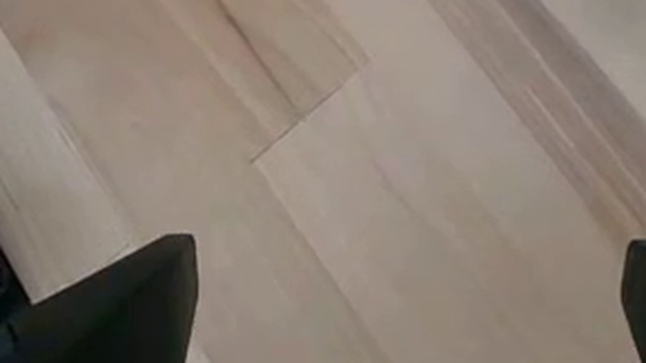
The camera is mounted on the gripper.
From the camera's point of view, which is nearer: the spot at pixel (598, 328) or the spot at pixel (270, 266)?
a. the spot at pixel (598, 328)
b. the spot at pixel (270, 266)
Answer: a. the spot at pixel (598, 328)
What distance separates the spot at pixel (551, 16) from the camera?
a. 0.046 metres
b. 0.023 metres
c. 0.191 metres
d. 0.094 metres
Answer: c. 0.191 metres
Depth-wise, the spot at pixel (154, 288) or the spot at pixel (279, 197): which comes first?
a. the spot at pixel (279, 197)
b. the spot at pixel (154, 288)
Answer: b. the spot at pixel (154, 288)
